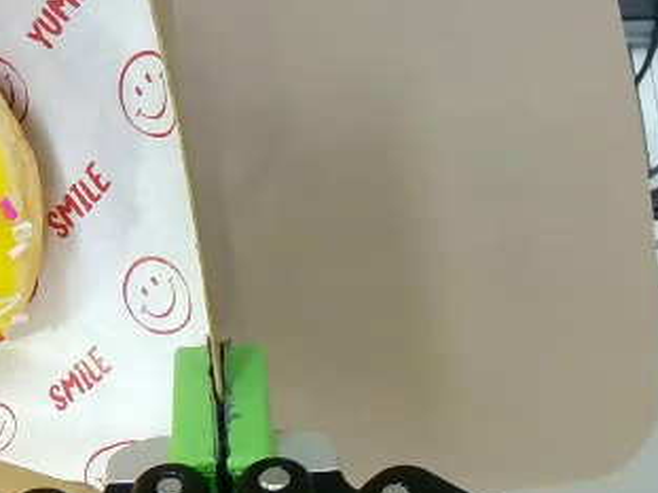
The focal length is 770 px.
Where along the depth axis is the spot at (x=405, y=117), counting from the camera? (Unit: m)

Its depth is about 0.379 m.

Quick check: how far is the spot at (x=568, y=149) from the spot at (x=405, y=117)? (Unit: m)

Estimated: 0.084 m.

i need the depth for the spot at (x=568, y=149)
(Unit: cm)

It's roughly 36.7 cm from the lens.

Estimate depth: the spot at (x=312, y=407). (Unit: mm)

Roughly 411 mm from the viewpoint.

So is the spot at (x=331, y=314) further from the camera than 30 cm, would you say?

Yes

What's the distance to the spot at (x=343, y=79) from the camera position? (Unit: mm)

I'd say 381 mm.

